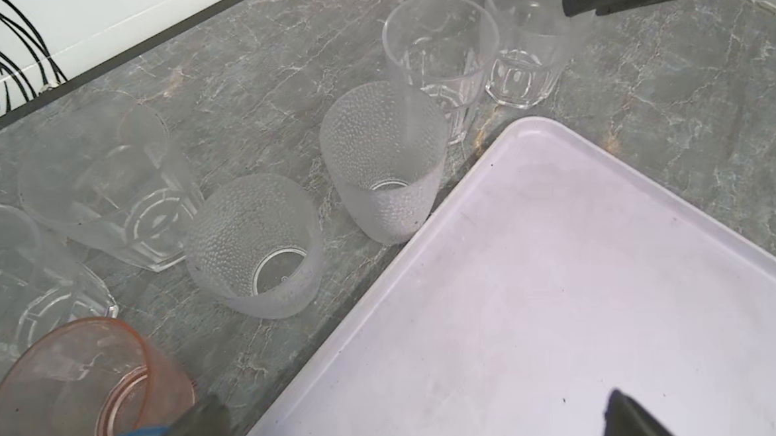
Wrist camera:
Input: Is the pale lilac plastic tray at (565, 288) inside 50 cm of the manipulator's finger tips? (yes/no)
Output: Yes.
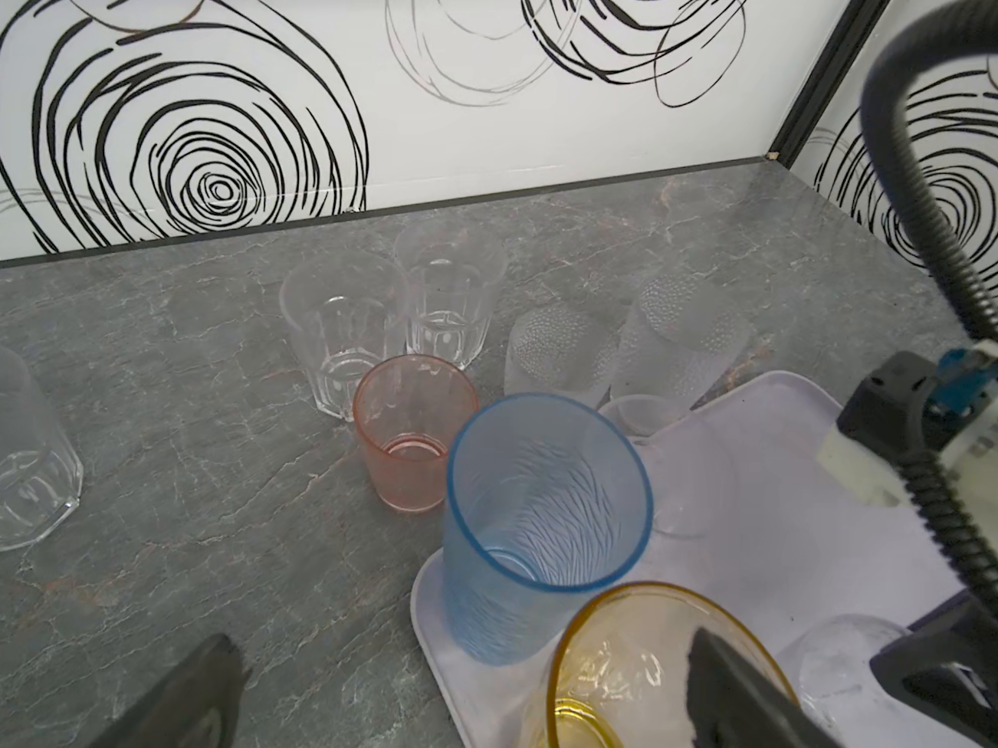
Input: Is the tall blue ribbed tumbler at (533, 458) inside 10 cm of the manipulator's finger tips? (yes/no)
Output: No.
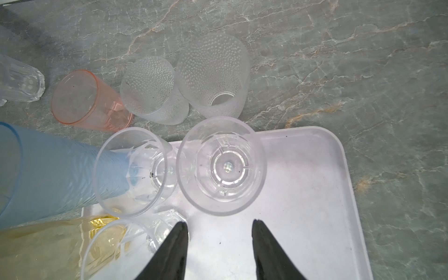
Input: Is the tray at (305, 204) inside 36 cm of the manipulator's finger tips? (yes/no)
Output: Yes.
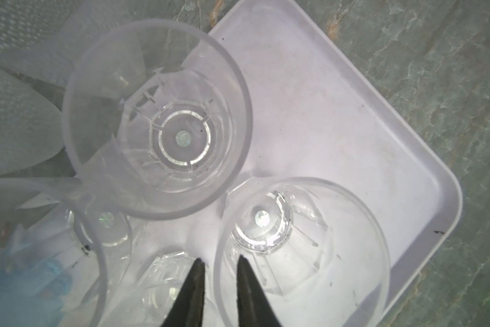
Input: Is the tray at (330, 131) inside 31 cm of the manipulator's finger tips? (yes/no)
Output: Yes.
